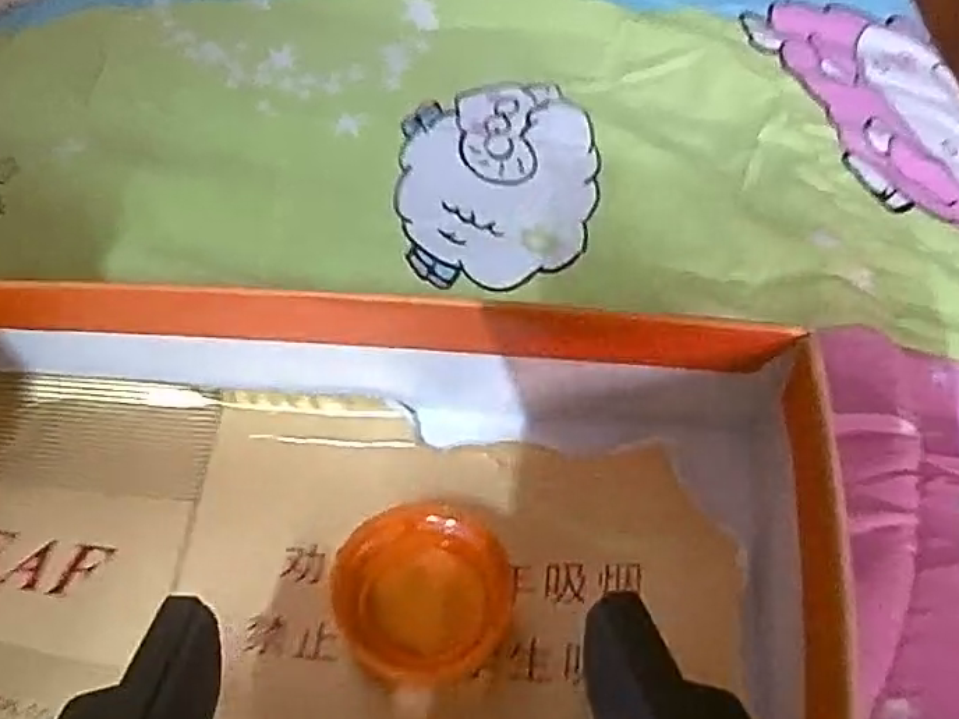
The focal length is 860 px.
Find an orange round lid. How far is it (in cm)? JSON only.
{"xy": [428, 595], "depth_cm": 14.1}
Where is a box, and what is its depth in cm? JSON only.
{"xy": [223, 307], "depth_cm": 15.2}
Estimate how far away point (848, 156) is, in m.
0.20
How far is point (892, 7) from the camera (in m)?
0.24
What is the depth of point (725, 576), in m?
0.14
